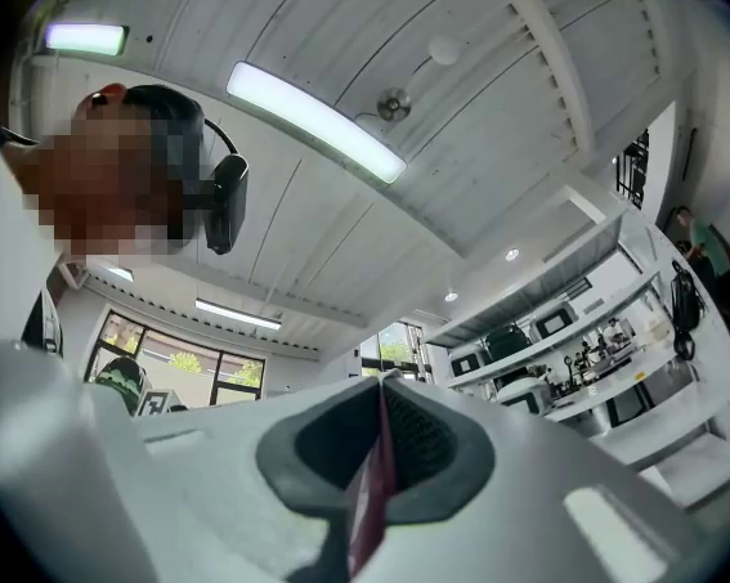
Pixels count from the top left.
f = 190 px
[request] Which is farther out, point (471, 116) or point (218, 279)?
[reply] Point (218, 279).
[request] Distance of point (431, 201) from the lens?
[reply] About 174 centimeters.
[request] Compare the depth of point (525, 279) and point (434, 273); which is closer to the camera?
[reply] Point (525, 279).
[request] Point (384, 318) is how far from the camera?
[reply] About 311 centimeters.
